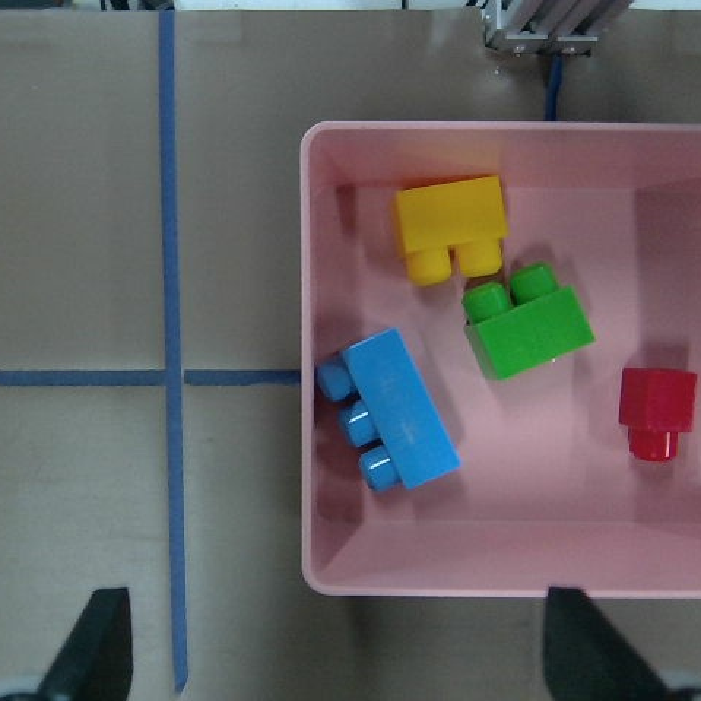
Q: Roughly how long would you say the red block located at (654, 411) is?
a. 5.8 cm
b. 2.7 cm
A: a
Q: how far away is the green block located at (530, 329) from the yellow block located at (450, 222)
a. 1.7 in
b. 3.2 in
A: b
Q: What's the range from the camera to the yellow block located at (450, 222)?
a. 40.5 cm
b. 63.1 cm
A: a
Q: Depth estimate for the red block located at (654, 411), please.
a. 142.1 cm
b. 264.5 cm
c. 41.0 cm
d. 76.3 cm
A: c
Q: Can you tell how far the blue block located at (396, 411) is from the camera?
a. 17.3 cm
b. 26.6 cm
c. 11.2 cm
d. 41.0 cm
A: d
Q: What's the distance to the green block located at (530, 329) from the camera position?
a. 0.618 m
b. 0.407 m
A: b
